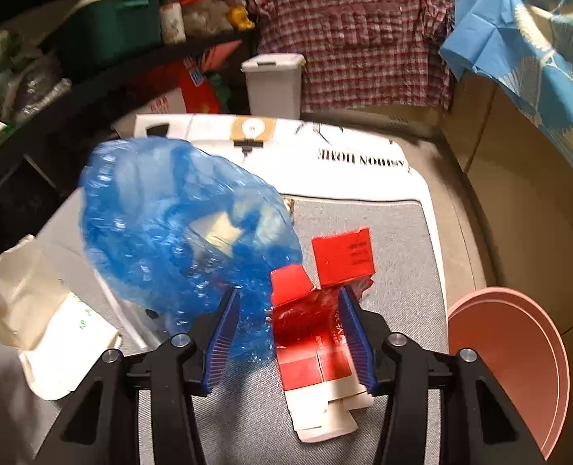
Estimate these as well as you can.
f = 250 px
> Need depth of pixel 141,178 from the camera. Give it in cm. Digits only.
8.7
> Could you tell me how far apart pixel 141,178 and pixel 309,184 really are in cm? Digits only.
19.4
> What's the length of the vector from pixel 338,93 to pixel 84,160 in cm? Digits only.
93.3
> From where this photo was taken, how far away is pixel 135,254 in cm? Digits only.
8.9
